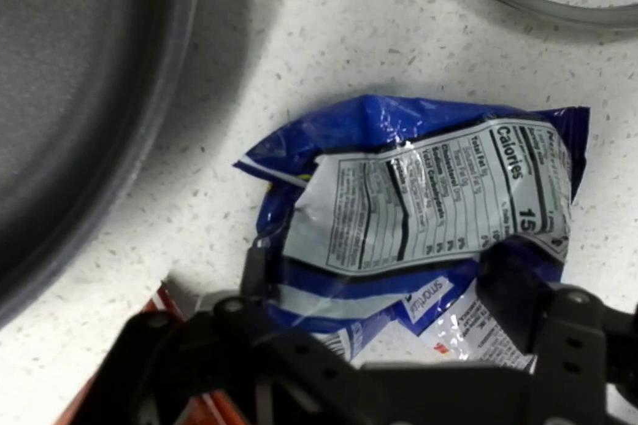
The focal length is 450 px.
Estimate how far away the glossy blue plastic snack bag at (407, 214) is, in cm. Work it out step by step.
Physical size ≈ 7.9 cm
Edges: (401, 323), (415, 98)
Size in pixels = √((415 − 401)² + (323 − 98)²) = 225 px
Distance from the camera = focal length × physical size / size in pixels = 450 × 7.9 / 225 = 15.8 cm
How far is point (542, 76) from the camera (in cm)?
19.7
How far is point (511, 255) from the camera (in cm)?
14.7
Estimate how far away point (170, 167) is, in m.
0.177
